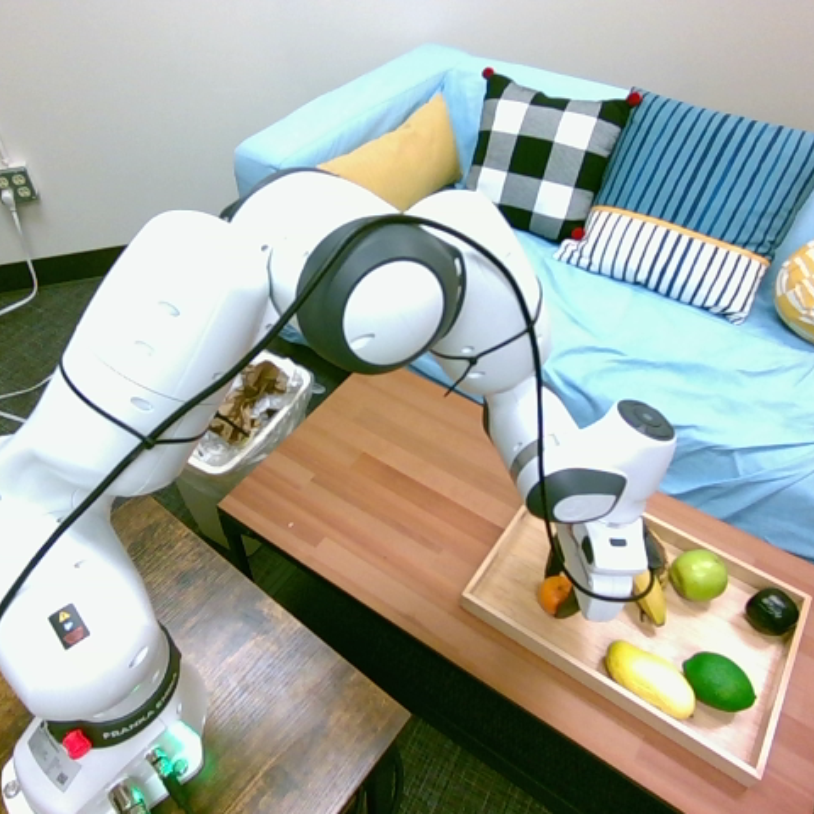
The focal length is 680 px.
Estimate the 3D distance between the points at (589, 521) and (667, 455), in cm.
11.0
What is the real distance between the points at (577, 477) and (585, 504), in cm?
3.4
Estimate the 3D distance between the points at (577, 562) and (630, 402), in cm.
24.2
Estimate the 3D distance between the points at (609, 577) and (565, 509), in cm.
13.8
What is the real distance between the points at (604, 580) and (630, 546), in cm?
5.0
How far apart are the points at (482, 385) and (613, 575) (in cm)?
37.4
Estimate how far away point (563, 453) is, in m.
0.740
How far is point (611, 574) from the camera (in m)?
0.805
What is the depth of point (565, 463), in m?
0.731
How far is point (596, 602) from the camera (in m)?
0.820
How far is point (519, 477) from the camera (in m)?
0.773
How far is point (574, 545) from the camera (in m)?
0.901
